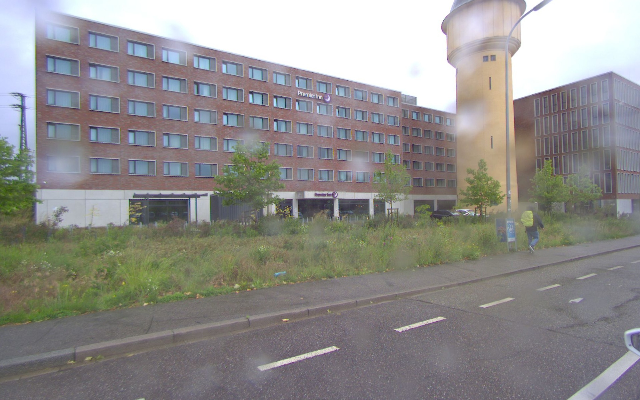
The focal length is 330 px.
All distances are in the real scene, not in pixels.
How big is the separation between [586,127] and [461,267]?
5856 cm

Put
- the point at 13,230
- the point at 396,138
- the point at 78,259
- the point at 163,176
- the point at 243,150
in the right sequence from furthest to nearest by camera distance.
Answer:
the point at 396,138
the point at 163,176
the point at 243,150
the point at 13,230
the point at 78,259

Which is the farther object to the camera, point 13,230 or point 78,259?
point 13,230

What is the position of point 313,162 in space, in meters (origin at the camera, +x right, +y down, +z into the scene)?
(-1.25, -5.36, 45.34)

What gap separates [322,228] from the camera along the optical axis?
19.1 m

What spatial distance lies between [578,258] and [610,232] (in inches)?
481

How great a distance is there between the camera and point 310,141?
148 feet

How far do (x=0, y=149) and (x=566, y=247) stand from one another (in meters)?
22.1

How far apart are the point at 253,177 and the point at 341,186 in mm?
32380

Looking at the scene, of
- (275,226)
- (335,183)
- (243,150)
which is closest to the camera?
(275,226)

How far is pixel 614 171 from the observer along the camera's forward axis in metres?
49.5

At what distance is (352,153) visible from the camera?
4898cm

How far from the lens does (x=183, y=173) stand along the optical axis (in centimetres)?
3655

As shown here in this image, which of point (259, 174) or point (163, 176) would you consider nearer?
point (259, 174)

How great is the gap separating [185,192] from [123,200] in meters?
5.97

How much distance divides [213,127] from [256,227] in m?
26.2

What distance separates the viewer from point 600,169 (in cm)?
5011

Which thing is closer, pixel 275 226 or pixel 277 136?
pixel 275 226

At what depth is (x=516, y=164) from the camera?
60889mm

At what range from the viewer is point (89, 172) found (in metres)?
32.1

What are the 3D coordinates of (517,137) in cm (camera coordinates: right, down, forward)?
(3597, -1146, 6057)

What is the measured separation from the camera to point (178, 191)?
119ft

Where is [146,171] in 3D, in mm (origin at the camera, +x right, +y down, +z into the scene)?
(-18718, -3152, 34848)
